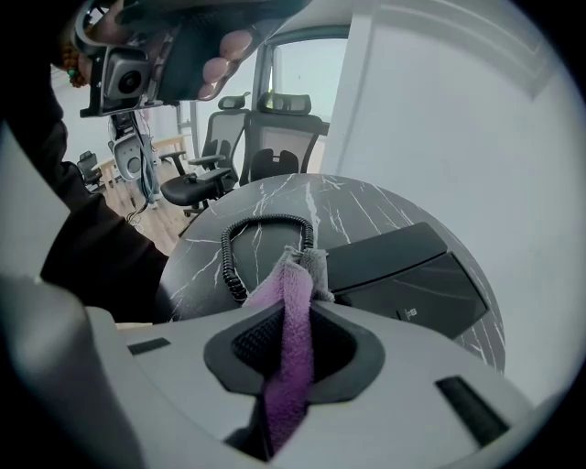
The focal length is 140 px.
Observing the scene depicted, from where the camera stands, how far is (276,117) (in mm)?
747

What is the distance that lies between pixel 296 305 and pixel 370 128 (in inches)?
33.69

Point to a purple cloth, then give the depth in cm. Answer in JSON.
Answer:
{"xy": [291, 348], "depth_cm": 8.5}

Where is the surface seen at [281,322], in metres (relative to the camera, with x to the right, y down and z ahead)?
(-0.012, 0.066, 0.091)

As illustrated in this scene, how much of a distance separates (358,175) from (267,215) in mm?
713

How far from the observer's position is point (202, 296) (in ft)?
0.446

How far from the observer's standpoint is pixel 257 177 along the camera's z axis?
912 millimetres

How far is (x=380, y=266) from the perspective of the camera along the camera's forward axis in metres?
0.118

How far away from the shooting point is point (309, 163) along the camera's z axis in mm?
879

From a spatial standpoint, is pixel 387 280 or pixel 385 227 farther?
pixel 385 227

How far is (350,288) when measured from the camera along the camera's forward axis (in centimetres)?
11.5

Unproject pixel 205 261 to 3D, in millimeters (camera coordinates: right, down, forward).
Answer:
(-129, 40, 171)

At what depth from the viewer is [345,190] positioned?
431 millimetres

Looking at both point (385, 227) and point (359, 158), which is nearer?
point (385, 227)

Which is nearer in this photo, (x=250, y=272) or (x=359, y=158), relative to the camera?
(x=250, y=272)

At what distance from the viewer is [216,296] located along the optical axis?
0.460 feet

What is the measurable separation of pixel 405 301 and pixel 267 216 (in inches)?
9.18

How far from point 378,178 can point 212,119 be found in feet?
4.655

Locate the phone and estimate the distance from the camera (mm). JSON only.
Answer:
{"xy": [404, 265], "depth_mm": 109}
